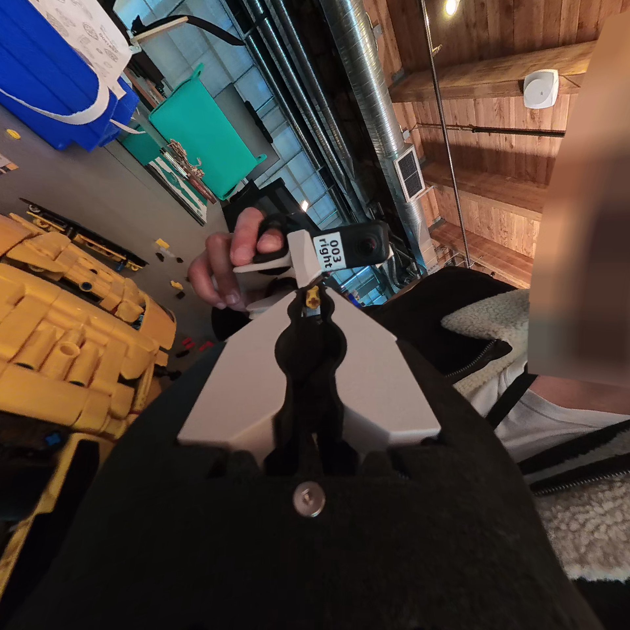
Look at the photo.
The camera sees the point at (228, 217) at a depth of 1.34 metres.
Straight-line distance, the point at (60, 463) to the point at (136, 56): 4.69 metres.
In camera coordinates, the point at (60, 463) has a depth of 0.08 metres.
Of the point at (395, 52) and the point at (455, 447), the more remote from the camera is the point at (395, 52).
